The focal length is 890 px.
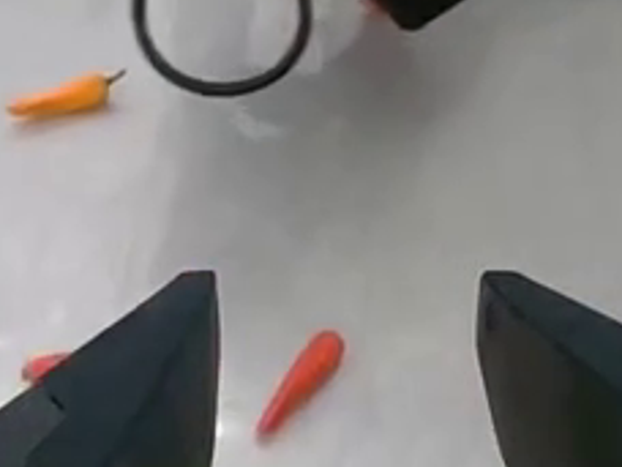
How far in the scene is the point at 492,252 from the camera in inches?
17.04

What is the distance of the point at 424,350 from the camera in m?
0.39

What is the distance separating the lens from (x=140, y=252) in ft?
1.36

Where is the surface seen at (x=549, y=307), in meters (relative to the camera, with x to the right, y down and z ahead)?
(0.025, 0.008, 0.096)

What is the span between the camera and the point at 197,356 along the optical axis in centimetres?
8.7

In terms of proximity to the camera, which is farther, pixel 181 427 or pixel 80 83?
pixel 80 83

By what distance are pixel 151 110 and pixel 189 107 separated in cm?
2.1

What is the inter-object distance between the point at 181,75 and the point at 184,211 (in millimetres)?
97

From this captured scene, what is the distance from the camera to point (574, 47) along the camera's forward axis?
549mm

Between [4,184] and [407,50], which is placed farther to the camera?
[407,50]

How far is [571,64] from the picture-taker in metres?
0.54

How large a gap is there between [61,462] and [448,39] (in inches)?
20.04

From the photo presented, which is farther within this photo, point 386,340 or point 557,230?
point 557,230

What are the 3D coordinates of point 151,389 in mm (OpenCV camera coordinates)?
(-13, 13, 74)

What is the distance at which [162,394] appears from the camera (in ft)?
0.25

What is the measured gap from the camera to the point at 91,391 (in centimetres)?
7.4

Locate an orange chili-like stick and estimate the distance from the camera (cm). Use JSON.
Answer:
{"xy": [64, 96], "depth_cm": 46.7}

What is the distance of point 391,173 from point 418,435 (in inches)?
5.84
